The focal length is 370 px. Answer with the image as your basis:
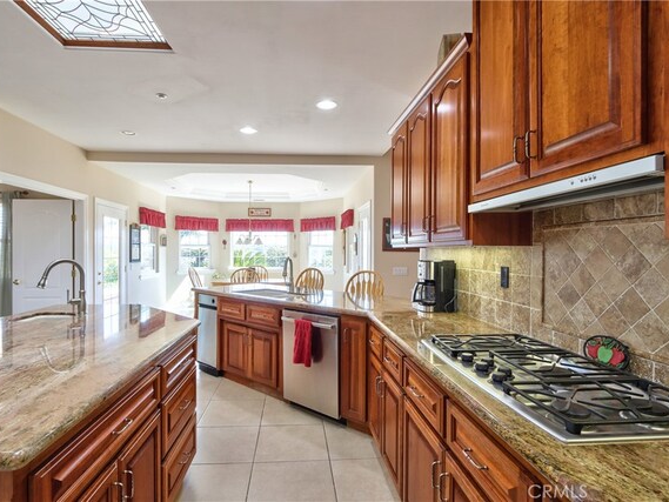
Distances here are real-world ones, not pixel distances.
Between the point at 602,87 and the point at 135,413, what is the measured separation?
173 centimetres

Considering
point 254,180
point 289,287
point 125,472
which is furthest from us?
point 254,180

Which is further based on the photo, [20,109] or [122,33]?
[20,109]

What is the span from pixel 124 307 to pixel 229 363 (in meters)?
1.41

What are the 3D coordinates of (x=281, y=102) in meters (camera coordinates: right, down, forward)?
(-0.47, -1.32, 3.23)

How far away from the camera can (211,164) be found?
16.2ft

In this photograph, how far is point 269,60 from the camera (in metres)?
2.51

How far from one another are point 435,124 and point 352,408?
1.95 meters

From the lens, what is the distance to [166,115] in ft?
11.5

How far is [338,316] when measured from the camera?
263 centimetres

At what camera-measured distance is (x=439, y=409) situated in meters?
1.31

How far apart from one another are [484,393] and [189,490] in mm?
1749

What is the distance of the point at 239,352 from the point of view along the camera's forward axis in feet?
11.3

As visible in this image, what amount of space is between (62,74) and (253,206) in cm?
622

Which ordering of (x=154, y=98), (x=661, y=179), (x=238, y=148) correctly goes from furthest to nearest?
(x=238, y=148) → (x=154, y=98) → (x=661, y=179)

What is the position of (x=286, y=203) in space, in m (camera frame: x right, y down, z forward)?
(-1.19, -1.15, 8.89)

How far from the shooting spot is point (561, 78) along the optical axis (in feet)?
3.51

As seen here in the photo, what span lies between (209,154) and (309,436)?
12.5ft

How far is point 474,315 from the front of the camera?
7.30 ft

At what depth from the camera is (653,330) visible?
1.15m

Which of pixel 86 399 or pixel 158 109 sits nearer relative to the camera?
pixel 86 399

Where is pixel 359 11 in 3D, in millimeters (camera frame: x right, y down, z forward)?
(133, -1317, 2011)

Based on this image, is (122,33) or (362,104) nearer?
(122,33)
